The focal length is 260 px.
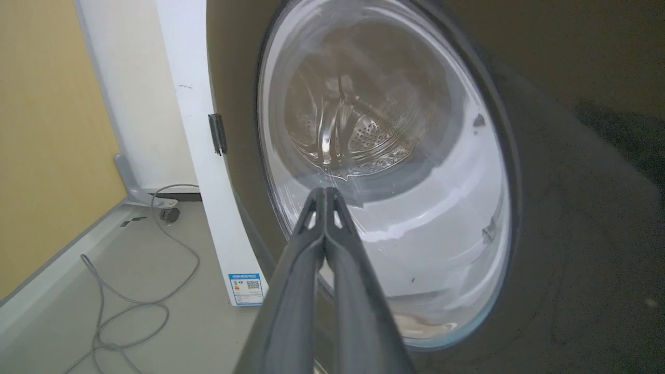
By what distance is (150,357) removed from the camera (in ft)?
1.776

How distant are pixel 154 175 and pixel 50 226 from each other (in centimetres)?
37.3

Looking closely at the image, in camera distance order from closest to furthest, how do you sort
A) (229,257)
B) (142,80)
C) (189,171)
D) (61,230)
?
(229,257), (61,230), (142,80), (189,171)

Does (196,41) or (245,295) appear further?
(245,295)

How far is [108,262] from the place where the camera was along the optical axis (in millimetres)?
796

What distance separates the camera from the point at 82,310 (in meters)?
0.638

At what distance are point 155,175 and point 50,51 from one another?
1.643 feet

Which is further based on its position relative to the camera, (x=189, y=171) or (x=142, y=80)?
(x=189, y=171)

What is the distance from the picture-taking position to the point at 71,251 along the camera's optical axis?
76.5cm

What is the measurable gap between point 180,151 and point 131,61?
33.5 centimetres

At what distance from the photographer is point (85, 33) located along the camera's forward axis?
2.493 feet

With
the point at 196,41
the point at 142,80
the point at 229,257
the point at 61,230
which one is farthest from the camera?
the point at 142,80

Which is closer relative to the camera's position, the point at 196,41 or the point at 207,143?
the point at 196,41

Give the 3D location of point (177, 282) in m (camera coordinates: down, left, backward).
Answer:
(0.296, 0.438, -0.722)

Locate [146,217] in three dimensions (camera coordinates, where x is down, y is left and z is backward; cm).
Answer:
(15.1, 73.7, -100.4)

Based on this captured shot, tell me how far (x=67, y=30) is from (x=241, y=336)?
3.300 feet

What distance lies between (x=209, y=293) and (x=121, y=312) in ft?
0.726

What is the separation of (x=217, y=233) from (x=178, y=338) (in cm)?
30.2

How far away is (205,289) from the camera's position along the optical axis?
70.0 cm

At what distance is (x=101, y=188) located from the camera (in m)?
0.857

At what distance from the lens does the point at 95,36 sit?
0.770 m

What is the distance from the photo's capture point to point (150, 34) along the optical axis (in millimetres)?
777

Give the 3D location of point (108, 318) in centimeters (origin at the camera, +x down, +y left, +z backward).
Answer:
(35.5, 56.7, -62.1)
